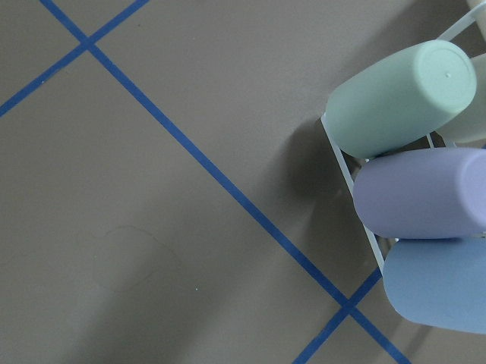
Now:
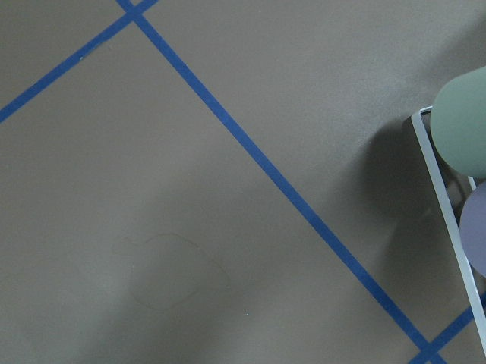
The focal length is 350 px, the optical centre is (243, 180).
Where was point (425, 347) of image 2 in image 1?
[345, 303]
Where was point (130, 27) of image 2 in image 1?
[85, 55]
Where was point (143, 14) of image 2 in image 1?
[95, 43]
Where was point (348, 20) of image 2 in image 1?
[266, 43]
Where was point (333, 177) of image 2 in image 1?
[262, 170]
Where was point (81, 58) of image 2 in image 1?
[43, 82]
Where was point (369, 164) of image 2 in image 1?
[290, 157]
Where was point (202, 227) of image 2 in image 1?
[154, 218]
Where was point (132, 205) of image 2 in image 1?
[93, 204]
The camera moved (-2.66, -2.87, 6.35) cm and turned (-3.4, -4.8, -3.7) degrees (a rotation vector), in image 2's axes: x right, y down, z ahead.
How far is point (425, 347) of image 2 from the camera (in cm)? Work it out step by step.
Match in image 1: (345, 303)
Lens distortion: small
With the camera's turn undone = (345, 303) rotated by (3.4, 4.8, 3.7) degrees = (368, 290)
Disparity in x = 368 - 425 = -57 px
Pixels from centre = 368 - 243 = 125 px
Depth = (focal length * move right - pixels from centre * move ahead) / disparity = (350 * (-2.66) - 125 * 6.35) / (-57) = (-931 - 793.75) / (-57) = -1724.75 / (-57) = 30.3 cm
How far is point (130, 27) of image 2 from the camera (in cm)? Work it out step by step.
Match in image 1: (85, 55)
Lens distortion: small
With the camera's turn undone = (85, 55) rotated by (3.4, 4.8, 3.7) degrees = (125, 27)
Disparity in x = 125 - 130 = -5 px, too small to triangulate
Estimated depth: about 32.4 cm
